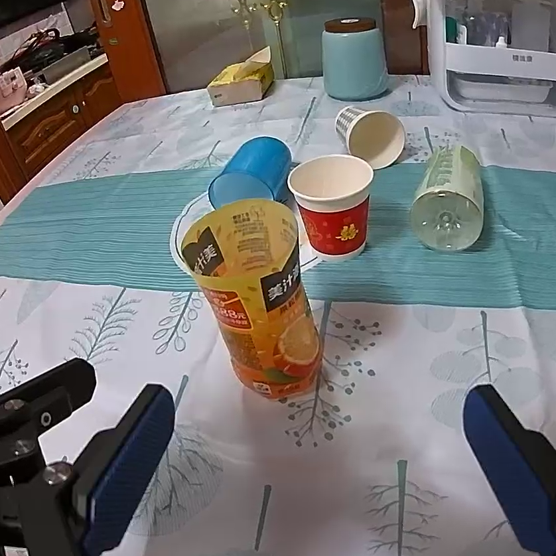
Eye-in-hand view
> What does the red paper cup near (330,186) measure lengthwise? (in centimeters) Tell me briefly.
I make the red paper cup near (330,186) about 9.1 cm.
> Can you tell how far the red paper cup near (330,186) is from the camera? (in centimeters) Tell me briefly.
Roughly 33.3 cm.
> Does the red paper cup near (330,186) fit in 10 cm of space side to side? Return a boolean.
True
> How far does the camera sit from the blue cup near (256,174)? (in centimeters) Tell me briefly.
Estimated at 38.0 cm.
